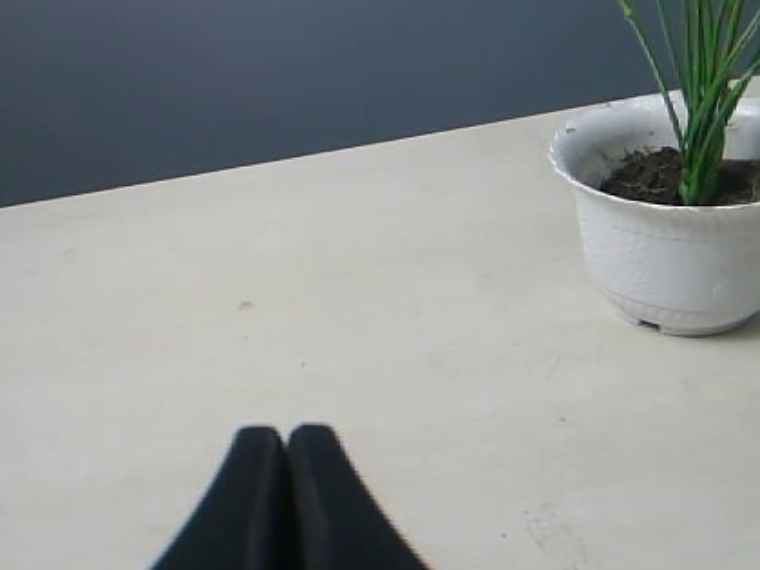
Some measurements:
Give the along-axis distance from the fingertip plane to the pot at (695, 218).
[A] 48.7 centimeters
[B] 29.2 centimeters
B
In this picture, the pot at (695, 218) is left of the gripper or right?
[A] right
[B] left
A
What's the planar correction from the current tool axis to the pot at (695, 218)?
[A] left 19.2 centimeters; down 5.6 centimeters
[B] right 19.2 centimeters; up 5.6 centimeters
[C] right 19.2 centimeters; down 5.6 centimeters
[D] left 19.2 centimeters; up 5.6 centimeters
C
